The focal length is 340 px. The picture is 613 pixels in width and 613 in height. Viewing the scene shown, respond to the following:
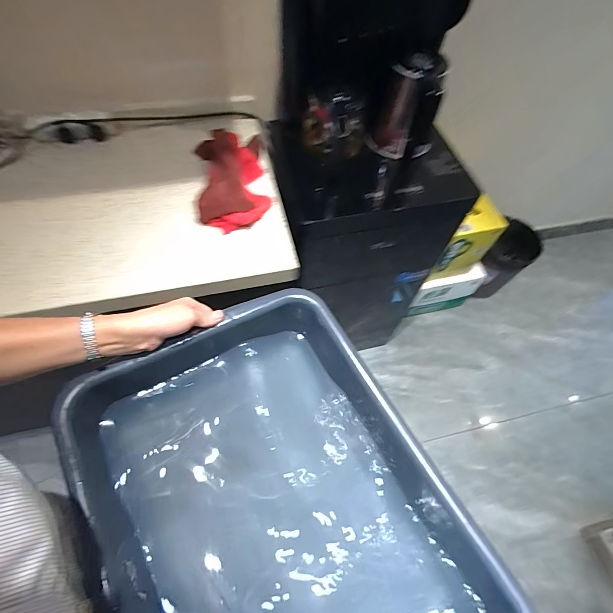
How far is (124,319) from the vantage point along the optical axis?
16.51 inches

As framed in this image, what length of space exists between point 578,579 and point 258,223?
4.802 ft

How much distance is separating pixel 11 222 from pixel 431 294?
129.4cm

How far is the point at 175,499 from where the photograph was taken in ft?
1.570

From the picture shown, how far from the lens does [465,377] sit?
1.385m

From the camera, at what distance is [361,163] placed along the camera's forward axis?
77.6 cm

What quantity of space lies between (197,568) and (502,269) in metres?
1.434

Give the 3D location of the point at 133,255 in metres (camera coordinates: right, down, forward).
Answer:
(-0.331, -0.098, 0.655)

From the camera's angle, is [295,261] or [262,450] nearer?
[262,450]

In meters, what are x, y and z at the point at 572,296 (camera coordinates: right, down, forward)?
(1.269, -0.047, 1.633)

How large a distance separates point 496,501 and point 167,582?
3.854 feet

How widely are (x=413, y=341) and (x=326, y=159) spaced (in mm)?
909

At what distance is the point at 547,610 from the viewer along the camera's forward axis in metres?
1.041

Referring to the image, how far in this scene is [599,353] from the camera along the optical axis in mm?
1490

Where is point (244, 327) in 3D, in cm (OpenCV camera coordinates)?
(-9.4, 3.2, 51.7)

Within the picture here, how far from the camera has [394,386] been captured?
4.503ft

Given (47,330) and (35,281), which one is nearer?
(47,330)

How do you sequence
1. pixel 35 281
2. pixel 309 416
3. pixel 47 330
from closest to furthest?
pixel 47 330, pixel 309 416, pixel 35 281

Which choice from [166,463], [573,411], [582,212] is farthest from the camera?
[582,212]

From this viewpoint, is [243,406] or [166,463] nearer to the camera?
[166,463]

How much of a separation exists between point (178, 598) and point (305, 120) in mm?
882

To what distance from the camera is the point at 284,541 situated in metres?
0.472

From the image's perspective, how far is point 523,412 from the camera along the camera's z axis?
133.8 cm
